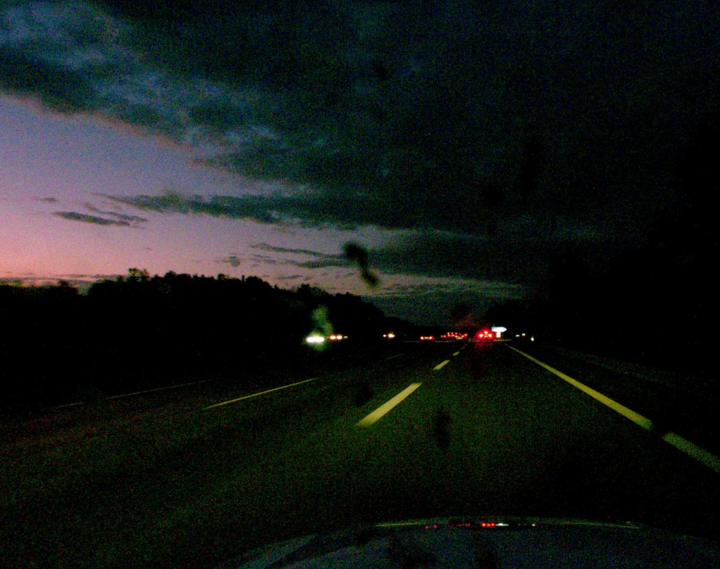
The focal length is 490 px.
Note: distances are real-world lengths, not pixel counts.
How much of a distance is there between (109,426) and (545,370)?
13.4 meters

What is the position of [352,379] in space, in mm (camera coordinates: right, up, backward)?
(-216, -3120, -16529)

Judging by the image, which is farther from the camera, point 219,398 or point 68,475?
point 219,398

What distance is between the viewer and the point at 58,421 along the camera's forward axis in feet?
34.3

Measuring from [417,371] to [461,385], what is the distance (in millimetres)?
5708

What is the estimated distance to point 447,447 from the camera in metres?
6.18

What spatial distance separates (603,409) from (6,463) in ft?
28.5

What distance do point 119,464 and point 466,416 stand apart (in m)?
5.01

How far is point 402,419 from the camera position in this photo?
8471mm

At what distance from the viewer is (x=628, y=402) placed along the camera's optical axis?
349 inches

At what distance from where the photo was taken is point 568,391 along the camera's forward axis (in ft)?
36.2

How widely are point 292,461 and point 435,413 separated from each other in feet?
11.7

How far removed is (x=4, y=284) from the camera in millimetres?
87131

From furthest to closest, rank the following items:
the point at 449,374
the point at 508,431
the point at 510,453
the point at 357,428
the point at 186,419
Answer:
the point at 449,374
the point at 186,419
the point at 357,428
the point at 508,431
the point at 510,453

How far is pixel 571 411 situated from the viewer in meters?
8.20

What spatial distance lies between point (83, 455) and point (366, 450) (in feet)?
11.9

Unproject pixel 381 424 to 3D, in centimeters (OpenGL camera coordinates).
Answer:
(35, -228, -808)

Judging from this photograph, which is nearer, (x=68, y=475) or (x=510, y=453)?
(x=510, y=453)

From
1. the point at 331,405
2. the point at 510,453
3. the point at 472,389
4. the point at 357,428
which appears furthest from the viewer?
the point at 472,389

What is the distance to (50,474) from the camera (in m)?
6.29

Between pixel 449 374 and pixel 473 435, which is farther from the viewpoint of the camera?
pixel 449 374

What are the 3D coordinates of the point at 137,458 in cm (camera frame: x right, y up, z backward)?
(-270, -217, -682)

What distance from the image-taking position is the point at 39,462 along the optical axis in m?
6.87
